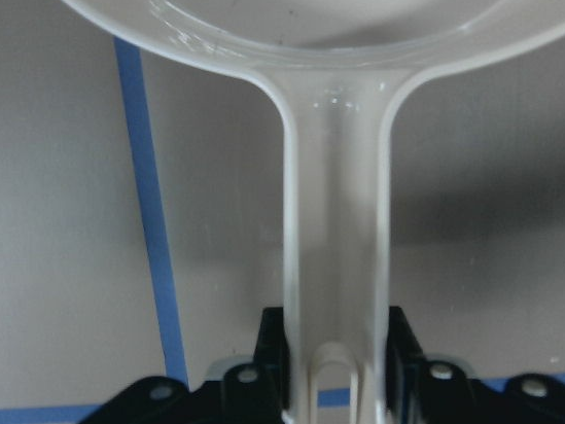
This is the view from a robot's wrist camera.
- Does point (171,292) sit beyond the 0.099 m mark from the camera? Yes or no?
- Yes.
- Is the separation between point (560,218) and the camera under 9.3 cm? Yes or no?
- No.
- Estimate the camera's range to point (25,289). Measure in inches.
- 8.8 in.
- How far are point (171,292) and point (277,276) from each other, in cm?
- The distance is about 4.9 cm.
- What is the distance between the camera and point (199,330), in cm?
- The camera is 22.6 cm from point (199,330).
